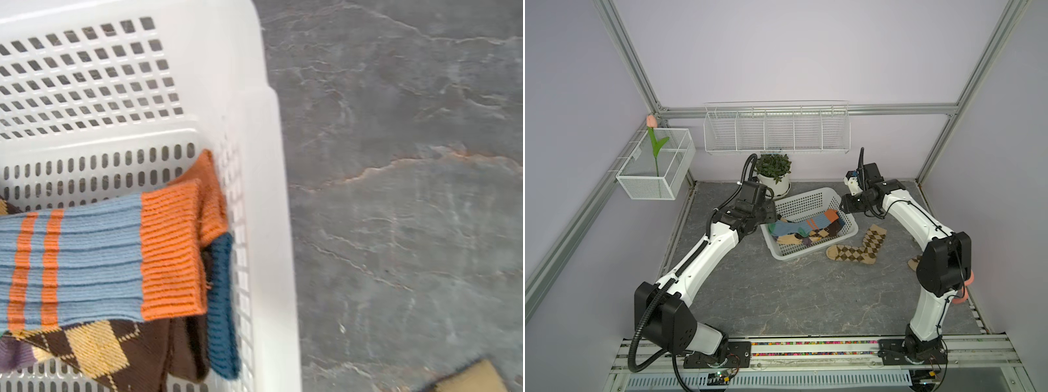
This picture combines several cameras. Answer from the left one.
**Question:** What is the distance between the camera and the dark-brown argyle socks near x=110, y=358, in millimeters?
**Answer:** 197 millimeters.

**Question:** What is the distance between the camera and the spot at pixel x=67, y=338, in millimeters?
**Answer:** 198 millimeters.

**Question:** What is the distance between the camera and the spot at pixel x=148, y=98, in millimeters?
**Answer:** 217 millimeters.

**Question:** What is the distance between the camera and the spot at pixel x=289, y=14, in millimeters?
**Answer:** 273 millimeters.

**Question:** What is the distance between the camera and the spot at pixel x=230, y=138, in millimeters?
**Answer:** 174 millimeters.

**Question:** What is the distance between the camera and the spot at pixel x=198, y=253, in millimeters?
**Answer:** 187 millimeters.

